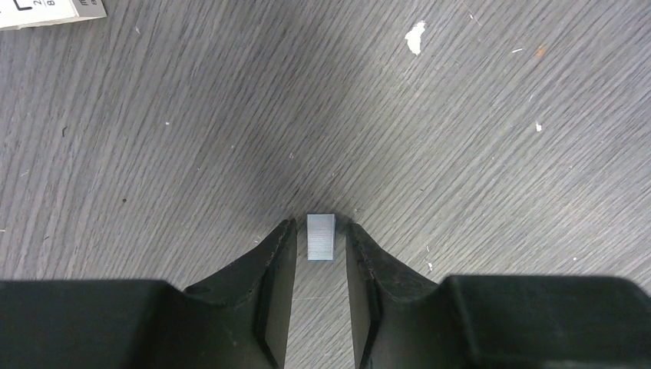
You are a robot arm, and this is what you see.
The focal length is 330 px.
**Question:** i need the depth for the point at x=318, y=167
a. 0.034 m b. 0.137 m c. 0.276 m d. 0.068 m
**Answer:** b

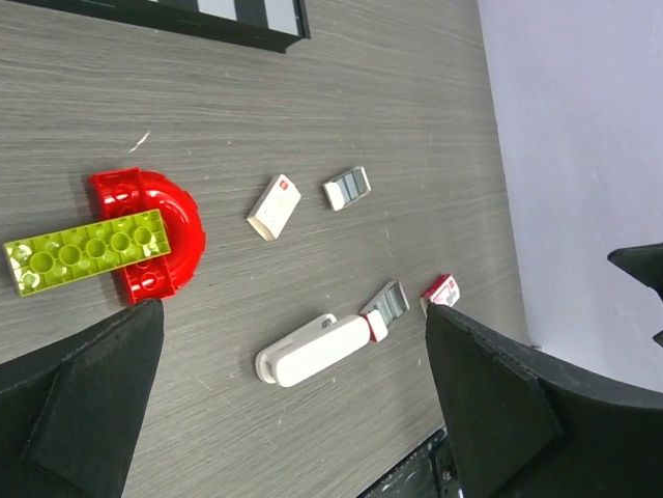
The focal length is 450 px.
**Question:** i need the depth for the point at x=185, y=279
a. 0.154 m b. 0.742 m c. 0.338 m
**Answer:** c

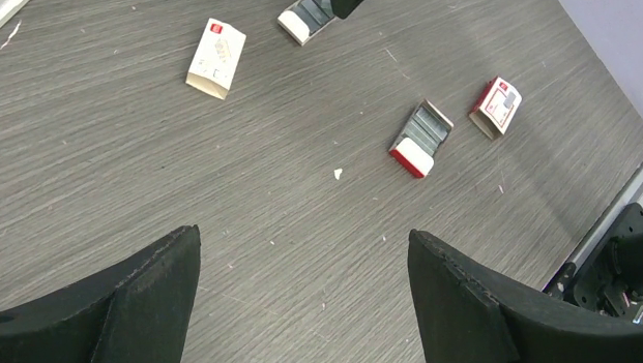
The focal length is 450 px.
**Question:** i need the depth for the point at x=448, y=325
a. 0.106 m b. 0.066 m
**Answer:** a

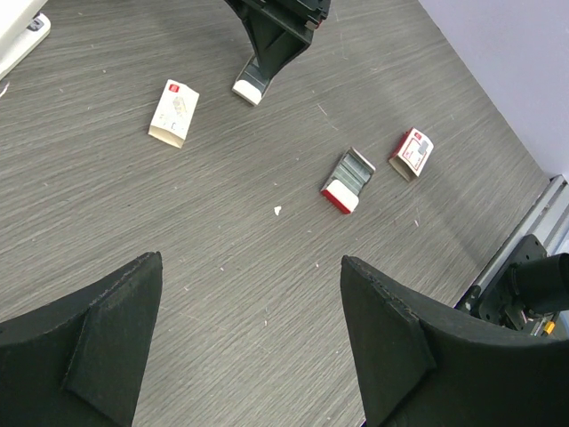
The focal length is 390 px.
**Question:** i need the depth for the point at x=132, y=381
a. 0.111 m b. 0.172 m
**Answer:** a

